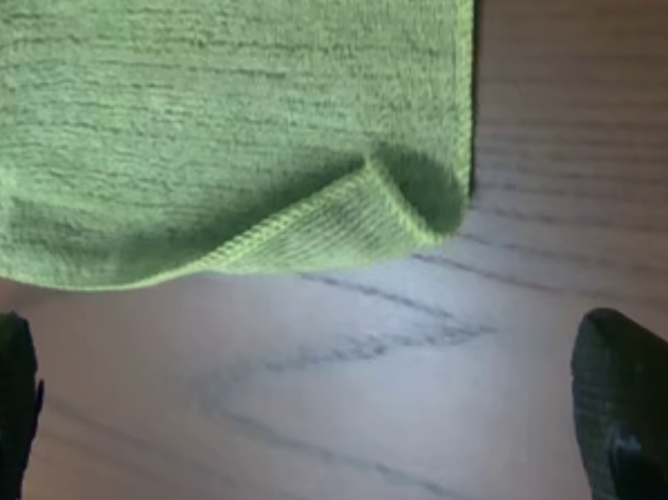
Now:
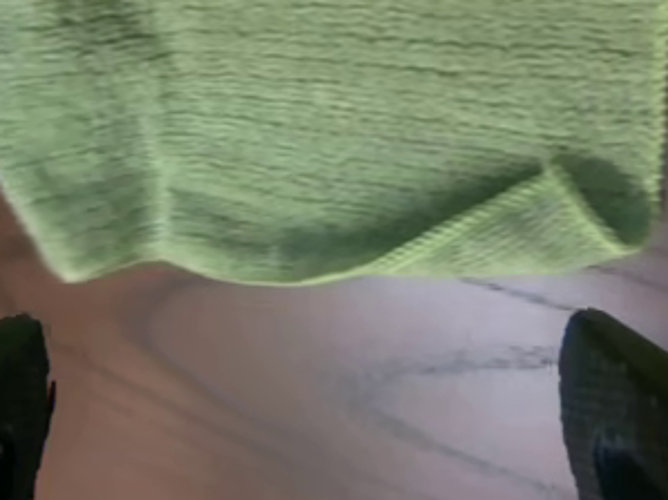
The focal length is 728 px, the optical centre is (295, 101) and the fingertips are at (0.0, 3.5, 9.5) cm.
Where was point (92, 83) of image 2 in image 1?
out of view
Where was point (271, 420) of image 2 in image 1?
[123, 429]
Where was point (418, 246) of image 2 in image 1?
[247, 240]
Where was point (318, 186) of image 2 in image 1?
[158, 190]
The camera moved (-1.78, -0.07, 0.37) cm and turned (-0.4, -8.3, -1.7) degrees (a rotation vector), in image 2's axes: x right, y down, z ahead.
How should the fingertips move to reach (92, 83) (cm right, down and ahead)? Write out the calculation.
Match in image 1: out of view, so can't triangulate
Depth ≈ 24.7 cm
Right of the camera = (x - centre x) · depth / focal length = (92 - 295) · 24.7 / 728 = -6.9 cm
Down from the camera = (y - centre y) · depth / focal length = (83 - 101) · 24.7 / 728 = -0.6 cm
Offset = (right, down, depth) - fingertips = (-6.9, -0.6, 24.7) - (0.0, 3.5, 9.5) = (-6.9, -4.1, 15.2) cm
Between the fingers? no
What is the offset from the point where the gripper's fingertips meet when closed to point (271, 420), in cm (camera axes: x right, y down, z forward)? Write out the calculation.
Match in image 1: (123, 429)
Lens distortion: small
Corrected for the turn = (123, 429) rotated by (0.4, 8.3, 1.7) degrees = (223, 412)
Shift in x = 223 - 271 = -48 px
Pixels from centre = 223 - 295 = -72 px
Depth = (focal length · move right - pixels from centre · move ahead) / shift = (728 · (-1.78) - (-72) · 0.37) / (-48) = (-1295.84 - (-26.64)) / (-48) = -1269.2 / (-48) = 26.4 cm
Right of the camera = (x - centre x) · depth / focal length = (271 - 295) · 26.4 / 728 = -0.9 cm
Down from the camera = (y - centre y) · depth / focal length = (420 - 101) · 26.4 / 728 = 11.6 cm
Offset = (right, down, depth) - fingertips = (-0.9, 11.6, 26.4) - (0.0, 3.5, 9.5) = (-0.9, 8.1, 16.9) cm
Between the fingers? no
